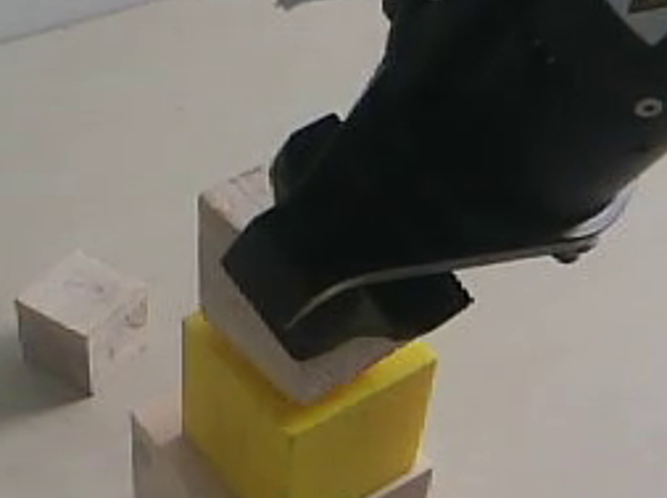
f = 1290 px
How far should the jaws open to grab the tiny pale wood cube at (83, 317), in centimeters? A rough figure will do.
The tiny pale wood cube at (83, 317): about 6 centimeters.
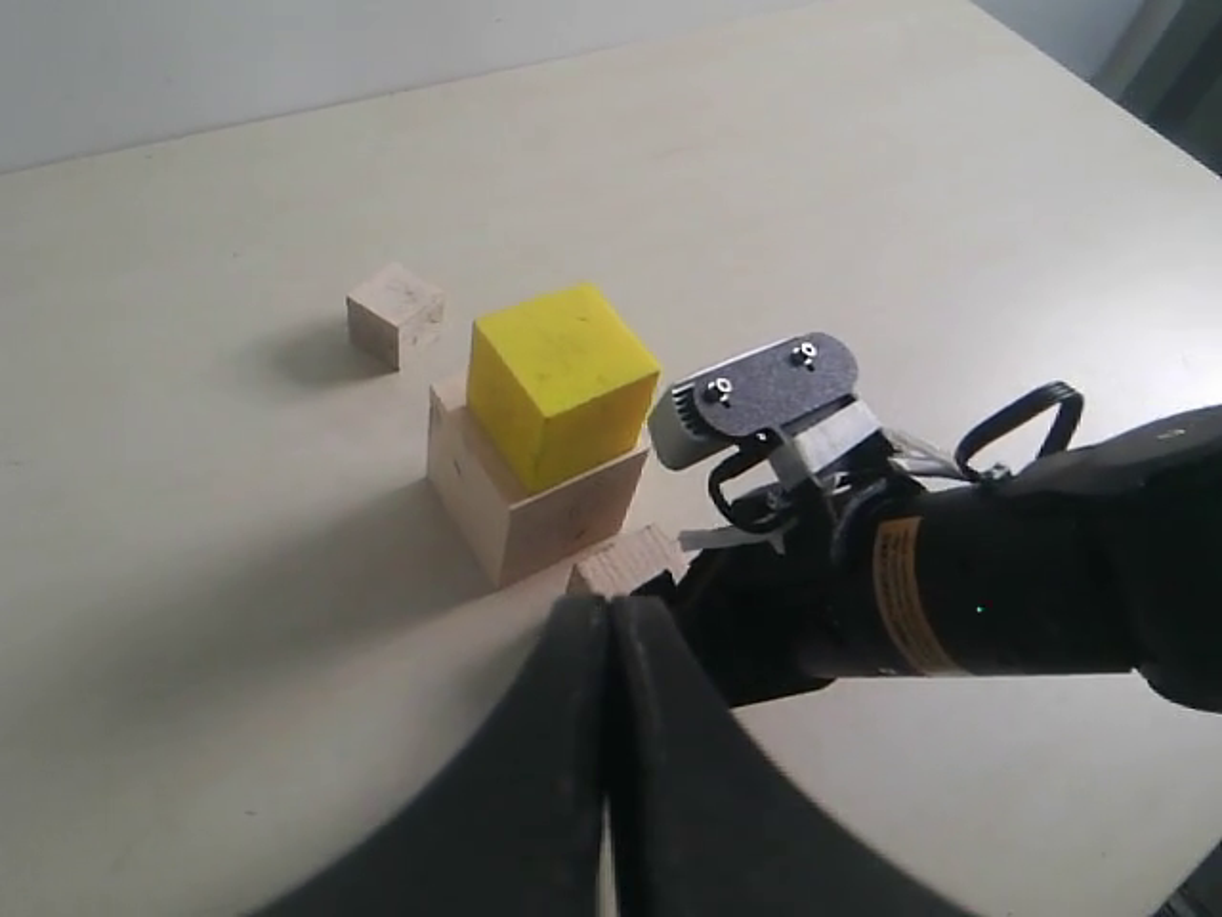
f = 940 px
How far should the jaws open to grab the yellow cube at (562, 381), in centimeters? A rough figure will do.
The yellow cube at (562, 381): about 8 centimeters.
